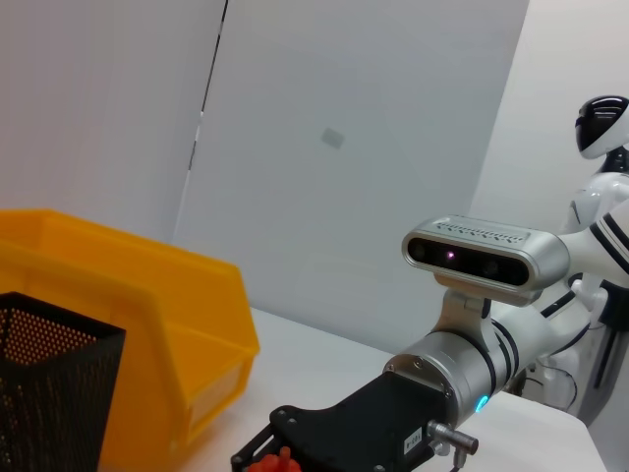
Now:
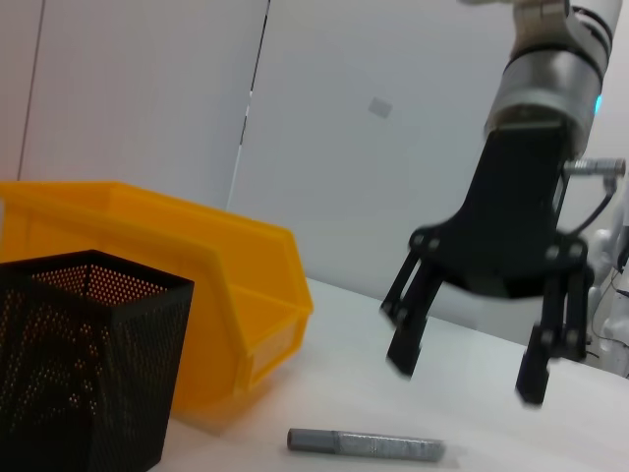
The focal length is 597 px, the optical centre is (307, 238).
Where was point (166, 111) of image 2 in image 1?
[110, 135]
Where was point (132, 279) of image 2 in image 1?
[57, 326]
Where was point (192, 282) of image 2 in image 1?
[123, 331]
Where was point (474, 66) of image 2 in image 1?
[426, 100]
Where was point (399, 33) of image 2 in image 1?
[353, 65]
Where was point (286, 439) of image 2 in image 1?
out of view
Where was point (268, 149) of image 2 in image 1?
[218, 176]
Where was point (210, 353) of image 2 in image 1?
[145, 404]
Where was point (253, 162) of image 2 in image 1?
[202, 188]
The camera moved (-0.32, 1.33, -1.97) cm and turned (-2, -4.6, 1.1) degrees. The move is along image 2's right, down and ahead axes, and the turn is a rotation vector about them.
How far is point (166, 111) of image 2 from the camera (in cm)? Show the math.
In image 1: (110, 135)
Lens distortion: small
Without the rotation = (110, 135) rotated by (2, 4.6, -1.1) degrees = (159, 119)
Parallax in y = 119 - 111 = 8 px, too small to triangulate
Estimated depth ≈ 70.6 cm
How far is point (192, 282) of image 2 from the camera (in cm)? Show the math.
In image 1: (123, 331)
Lens distortion: small
Without the rotation = (123, 331) rotated by (2, 4.6, -1.1) degrees = (177, 311)
Parallax in y = 311 - 282 = 29 px
Pixels from centre = 311 - 238 = 73 px
Depth = (focal length × move down - pixels from centre × move ahead) / parallax = (597 × 1.33 - 73 × (-1.97)) / 29 = (794.01 - (-143.81)) / 29 = 937.82 / 29 = 32.3 cm
